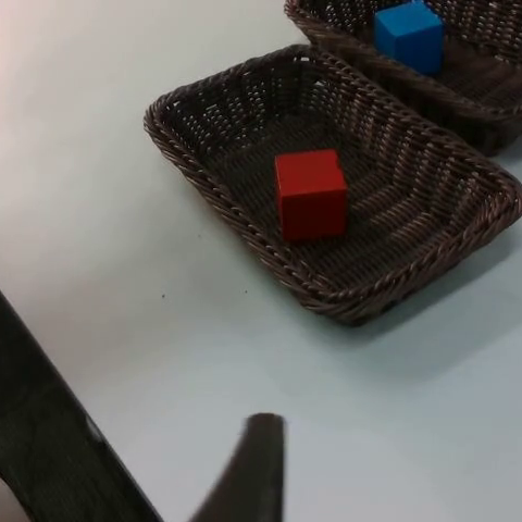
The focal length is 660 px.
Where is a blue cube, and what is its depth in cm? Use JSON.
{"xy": [409, 32], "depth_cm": 62.8}
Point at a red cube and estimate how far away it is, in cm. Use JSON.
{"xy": [312, 189], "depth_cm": 49.8}
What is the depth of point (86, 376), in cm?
47.1
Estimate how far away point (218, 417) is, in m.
0.44
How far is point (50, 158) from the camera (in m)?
0.64
